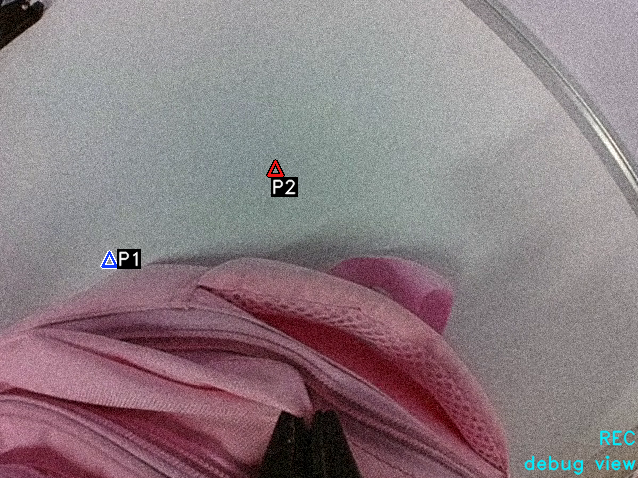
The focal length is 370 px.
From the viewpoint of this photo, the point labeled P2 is 19.9 cm away.
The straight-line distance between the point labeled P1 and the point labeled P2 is 11.2 cm.
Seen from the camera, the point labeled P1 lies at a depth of 19.3 cm.
